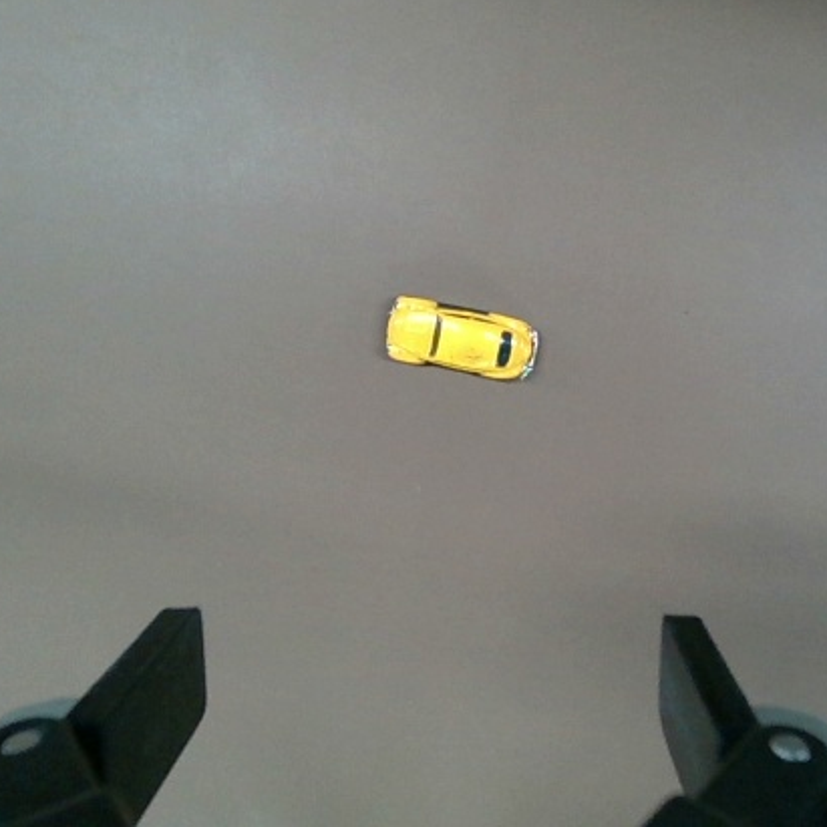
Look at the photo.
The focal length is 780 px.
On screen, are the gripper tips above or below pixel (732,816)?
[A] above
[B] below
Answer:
[A]
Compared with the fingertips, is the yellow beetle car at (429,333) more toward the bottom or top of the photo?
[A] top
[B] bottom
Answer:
[A]
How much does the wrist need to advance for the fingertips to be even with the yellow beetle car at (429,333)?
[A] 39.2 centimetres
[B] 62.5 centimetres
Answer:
[A]
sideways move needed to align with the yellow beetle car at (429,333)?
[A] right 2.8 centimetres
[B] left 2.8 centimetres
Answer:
[B]
